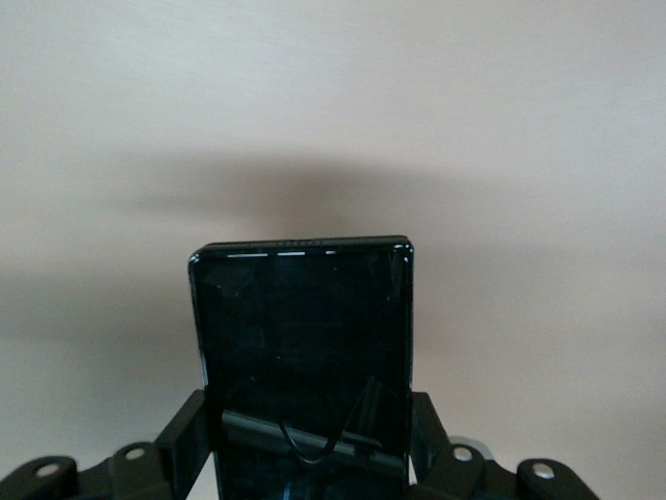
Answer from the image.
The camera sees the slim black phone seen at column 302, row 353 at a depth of 0.14 m.
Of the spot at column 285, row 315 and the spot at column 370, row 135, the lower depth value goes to the spot at column 285, row 315.
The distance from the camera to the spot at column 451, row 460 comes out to 0.11 m.
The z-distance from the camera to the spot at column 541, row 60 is 0.21 m.
